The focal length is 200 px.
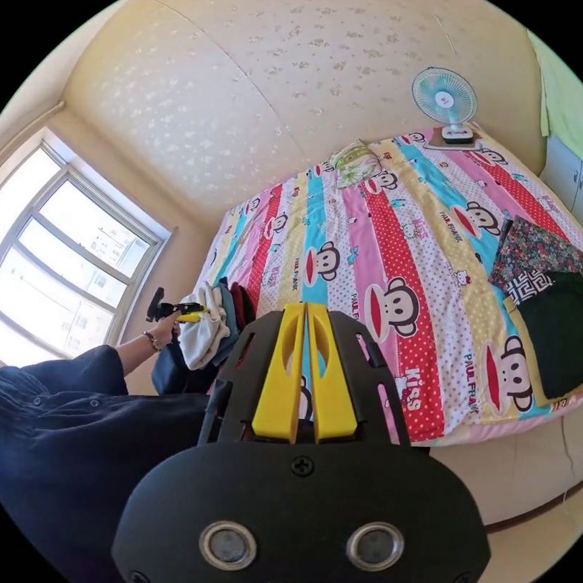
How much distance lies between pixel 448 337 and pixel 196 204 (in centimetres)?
194.4

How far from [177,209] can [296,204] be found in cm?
121.0

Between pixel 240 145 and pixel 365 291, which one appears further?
pixel 240 145

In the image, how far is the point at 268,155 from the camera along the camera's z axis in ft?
3.967

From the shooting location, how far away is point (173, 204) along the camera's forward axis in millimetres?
1564

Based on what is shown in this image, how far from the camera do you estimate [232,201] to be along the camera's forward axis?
1.575 m

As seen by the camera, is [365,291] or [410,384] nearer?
[410,384]

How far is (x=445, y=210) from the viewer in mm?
549

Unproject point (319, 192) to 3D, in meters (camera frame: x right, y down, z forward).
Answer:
(0.148, -0.547, 1.036)

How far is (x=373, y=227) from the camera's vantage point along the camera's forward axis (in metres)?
0.692

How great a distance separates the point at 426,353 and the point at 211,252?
1385 millimetres

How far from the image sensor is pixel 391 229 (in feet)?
2.097

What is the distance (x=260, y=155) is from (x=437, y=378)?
4.988 feet

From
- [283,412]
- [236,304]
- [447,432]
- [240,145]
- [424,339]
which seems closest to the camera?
[283,412]

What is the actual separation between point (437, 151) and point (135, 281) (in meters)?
2.156

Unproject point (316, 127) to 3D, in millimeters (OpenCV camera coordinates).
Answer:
(140, -1013, 1011)

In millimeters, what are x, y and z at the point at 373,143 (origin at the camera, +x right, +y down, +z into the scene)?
(498, -936, 1010)

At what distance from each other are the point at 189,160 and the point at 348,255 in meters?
1.418

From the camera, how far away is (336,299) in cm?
63.2

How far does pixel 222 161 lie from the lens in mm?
1264

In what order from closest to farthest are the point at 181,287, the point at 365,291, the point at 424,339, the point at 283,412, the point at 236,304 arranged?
the point at 283,412
the point at 424,339
the point at 365,291
the point at 236,304
the point at 181,287

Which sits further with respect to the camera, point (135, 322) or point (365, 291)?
point (135, 322)

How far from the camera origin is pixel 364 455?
0.136ft
